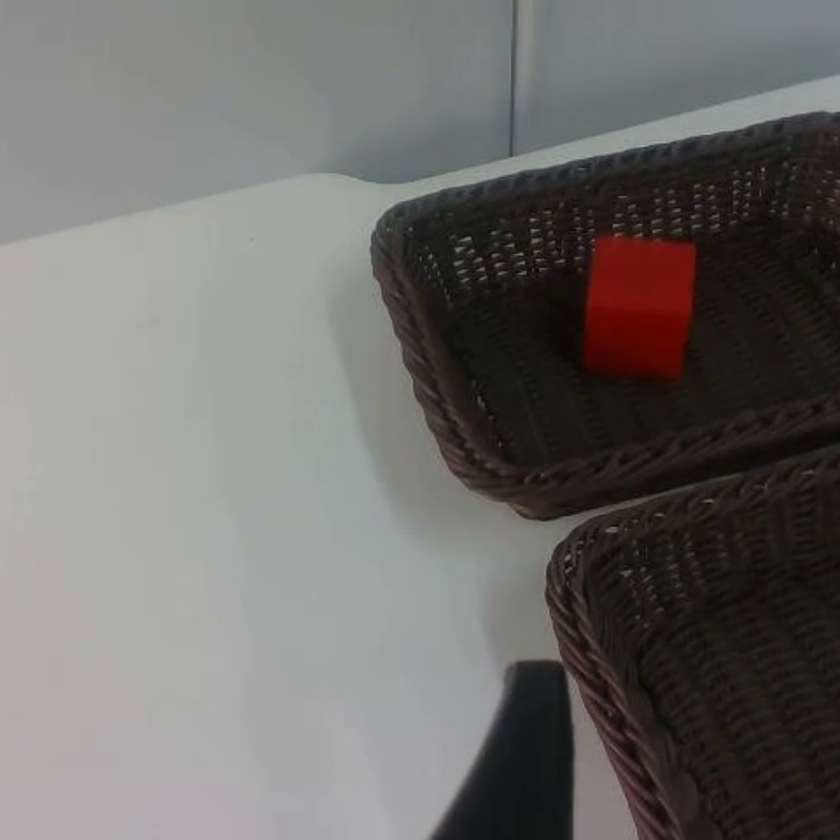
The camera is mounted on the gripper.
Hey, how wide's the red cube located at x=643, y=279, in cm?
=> ~4.9 cm.
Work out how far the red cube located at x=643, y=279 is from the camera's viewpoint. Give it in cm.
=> ~51.8 cm.
